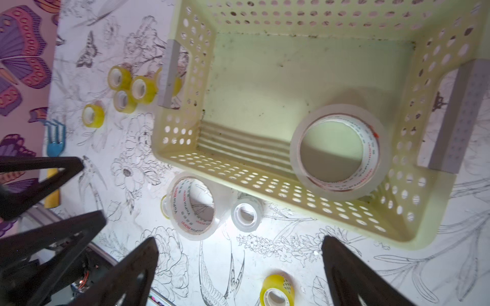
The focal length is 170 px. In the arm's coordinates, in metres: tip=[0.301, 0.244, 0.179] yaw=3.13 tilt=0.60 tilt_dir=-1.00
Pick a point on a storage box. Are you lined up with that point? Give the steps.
Storage box: pixel (265, 183)
Spot straight below the gripper: (271, 205)
Offset right in the picture: about -0.014 m
Offset up in the picture: about 0.016 m
Picture right, in the arm's axes = (cos(yaw), sin(yaw)) = (cos(3.13), sin(3.13)) = (-1.000, 0.012)
Picture up, in the arm's axes = (-sin(yaw), cos(yaw)) = (-0.012, -1.000)
Move = offset right * picture right + offset up * picture up = -0.014 * (-1.000, 0.012) + 0.016 * (-0.012, -1.000) = (0.014, -0.016) m
Target = tip + move = (0.301, 0.244) + (0.014, -0.016) = (0.315, 0.228) m
Distance to move = sqrt(0.014^2 + (-0.016)^2) = 0.021 m
Lined up (within 0.02 m)? 0.021 >= 0.02, so no
